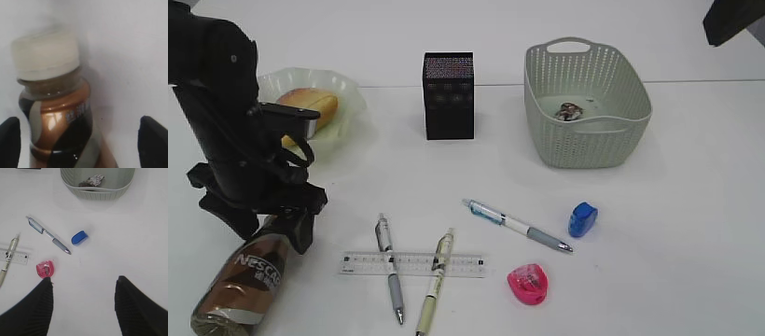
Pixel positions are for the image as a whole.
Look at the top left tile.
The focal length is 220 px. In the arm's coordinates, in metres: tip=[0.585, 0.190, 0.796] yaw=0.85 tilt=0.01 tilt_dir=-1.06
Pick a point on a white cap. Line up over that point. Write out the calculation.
White cap: at (46, 57)
Spot straight below the gripper: (80, 132)
Gap right in the image ≈ -0.015 m
Gap up in the image ≈ 0.046 m
Image right, in the arm's axes = (cos(yaw), sin(yaw)) = (cos(0.85), sin(0.85)) = (0.660, 0.751)
Image up, in the arm's axes = (-sin(yaw), cos(yaw)) = (-0.751, 0.660)
Move = gap right * image right + gap up * image up = -0.015 * (0.660, 0.751) + 0.046 * (-0.751, 0.660) = (-0.044, 0.019) m
New position = tip + move = (0.585, 0.190) + (-0.044, 0.019) = (0.541, 0.209) m
Length of the move = sqrt((-0.044)^2 + 0.019^2) = 0.048 m
Already lined up (within 0.02 m)? 0.048 >= 0.02, so no
